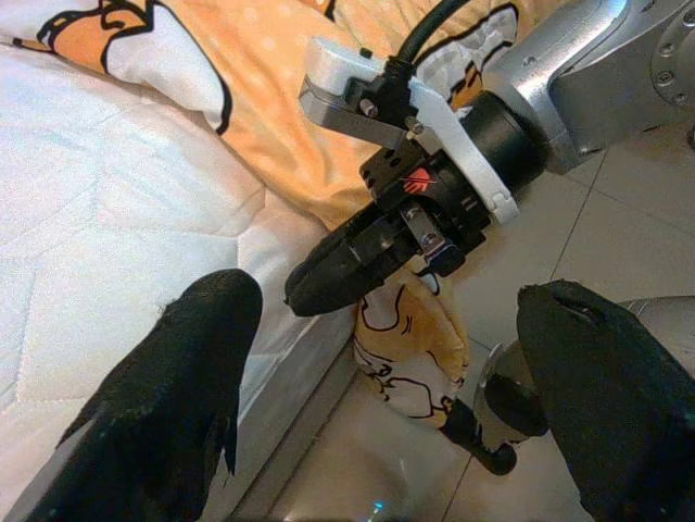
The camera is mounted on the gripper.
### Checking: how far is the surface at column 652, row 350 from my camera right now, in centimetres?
around 7 centimetres

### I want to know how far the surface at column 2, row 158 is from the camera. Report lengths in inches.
around 12 inches

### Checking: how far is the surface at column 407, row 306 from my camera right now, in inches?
around 18 inches

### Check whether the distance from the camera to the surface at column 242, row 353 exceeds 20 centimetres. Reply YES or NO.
NO

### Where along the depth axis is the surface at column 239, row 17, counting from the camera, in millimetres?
around 323 millimetres

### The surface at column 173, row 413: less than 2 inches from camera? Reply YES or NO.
NO

